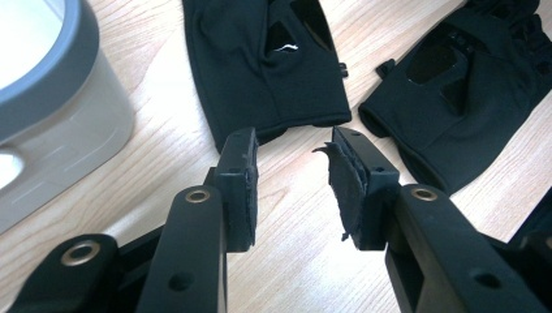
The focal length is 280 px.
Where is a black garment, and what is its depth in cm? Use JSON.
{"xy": [455, 99], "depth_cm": 19.9}
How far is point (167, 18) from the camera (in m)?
0.197
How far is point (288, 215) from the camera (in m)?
0.174
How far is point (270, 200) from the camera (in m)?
0.175
